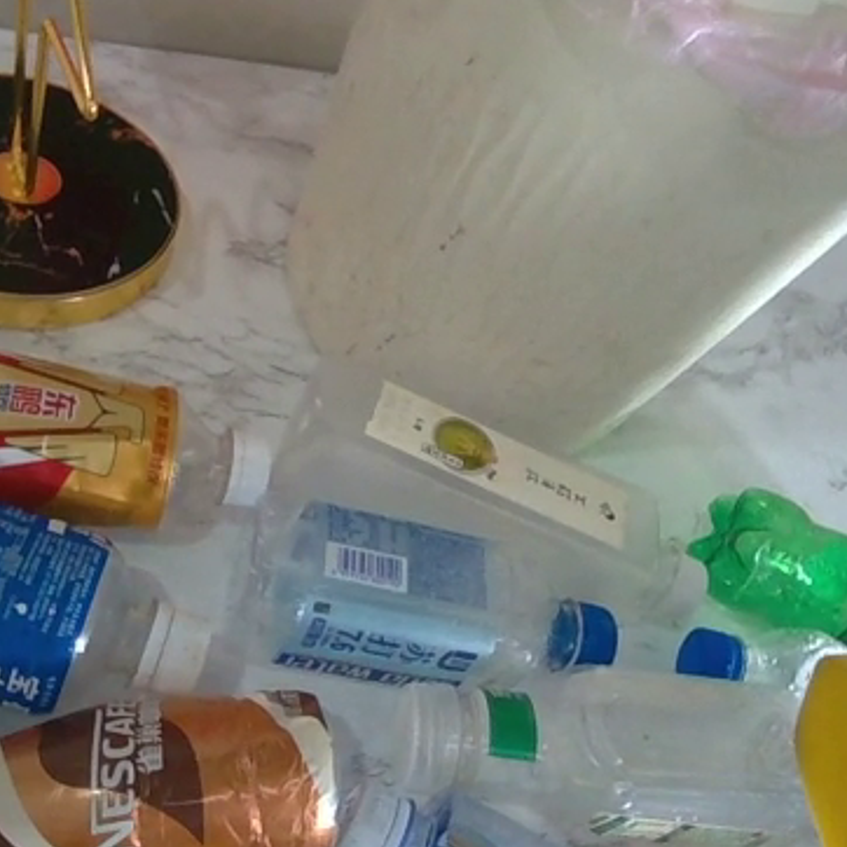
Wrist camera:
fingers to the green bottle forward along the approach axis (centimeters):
27.8
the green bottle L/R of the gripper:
right
